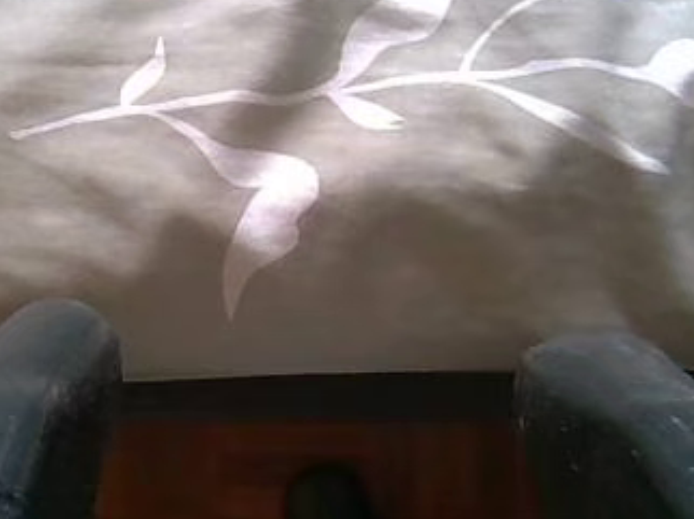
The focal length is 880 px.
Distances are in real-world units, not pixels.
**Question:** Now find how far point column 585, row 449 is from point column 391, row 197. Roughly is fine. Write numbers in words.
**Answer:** seven inches

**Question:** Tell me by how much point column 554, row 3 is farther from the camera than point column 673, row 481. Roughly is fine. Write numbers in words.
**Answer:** seven inches

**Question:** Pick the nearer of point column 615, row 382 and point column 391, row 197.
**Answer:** point column 615, row 382

